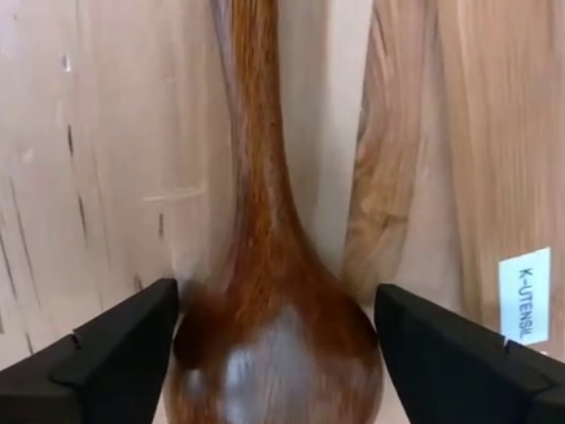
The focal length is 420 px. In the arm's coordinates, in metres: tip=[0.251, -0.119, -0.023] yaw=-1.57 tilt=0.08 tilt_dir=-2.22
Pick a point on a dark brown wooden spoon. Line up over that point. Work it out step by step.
Dark brown wooden spoon: pixel (267, 350)
Spot straight below the gripper: (276, 310)
Gap right in the picture ≈ -0.005 m
Gap up in the picture ≈ 0.004 m
Picture right, in the arm's axes = (cos(yaw), sin(yaw)) = (cos(-1.57), sin(-1.57)) = (0.001, -1.000)
Picture up, in the arm's axes = (-sin(yaw), cos(yaw)) = (1.000, 0.001)
Move = gap right * picture right + gap up * picture up = -0.005 * (0.001, -1.000) + 0.004 * (1.000, 0.001) = (0.004, 0.005) m
New position = tip + move = (0.251, -0.119) + (0.004, 0.005) = (0.255, -0.114) m
Length of the move = sqrt(0.004^2 + 0.005^2) = 0.006 m
Already lined up (within 0.02 m)? 0.006 < 0.02, so yes
